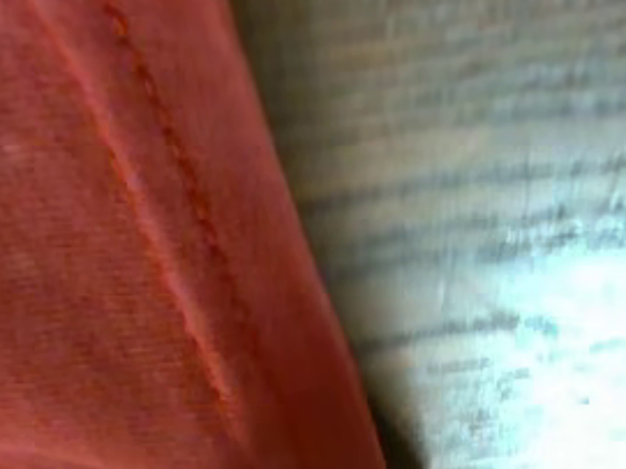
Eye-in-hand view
[INFO] measured depth of the spot at pixel <520, 24>: 7.1 centimeters.
[INFO] measured depth of the spot at pixel <123, 345>: 8.1 centimeters.
[INFO] measured depth of the spot at pixel <65, 266>: 7.8 centimeters.
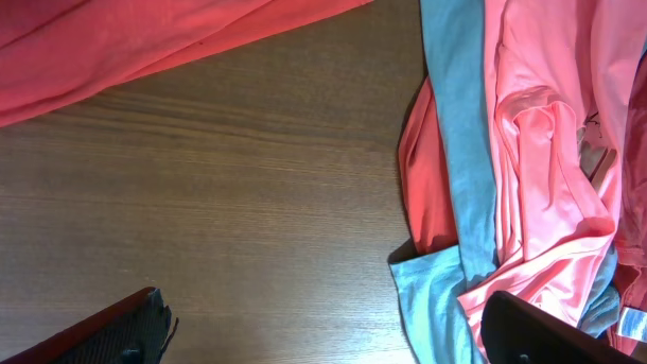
[INFO] measured depth of the spot at pixel <108, 314>: 7.4 centimeters.
[INFO] measured depth of the spot at pixel <23, 183>: 30.8 centimeters.
[INFO] measured depth of the spot at pixel <384, 213>: 37.5 centimeters.
